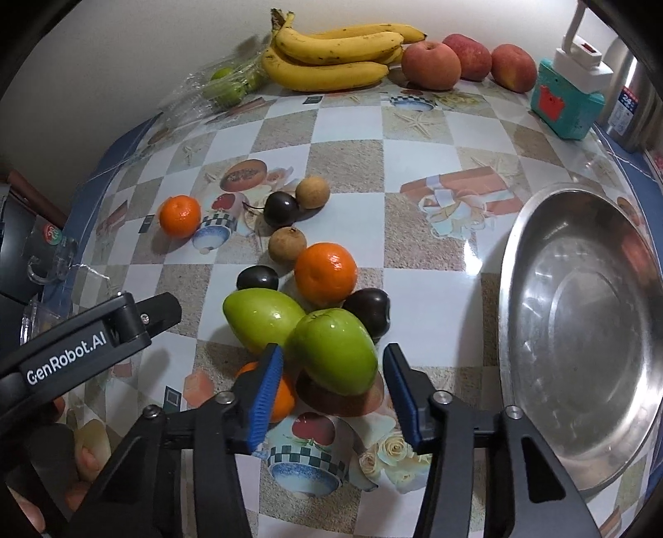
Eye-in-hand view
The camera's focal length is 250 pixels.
Would a student be correct in claiming the camera is closer to the green fruit at [330, 342] than to the small orange at [178, 215]?
Yes.
Would the NumPy slice img[:, :img.shape[1] // 2] include the small orange at [178, 215]?
Yes.
Splitting the photo down the middle, which half would be safe to throw away if the small orange at [178, 215] is needed, right or left?
Right.
In standard image coordinates, where y grows downward, which of the green fruit at [330, 342] or the small orange at [178, 215] has the smaller y value?
The small orange.
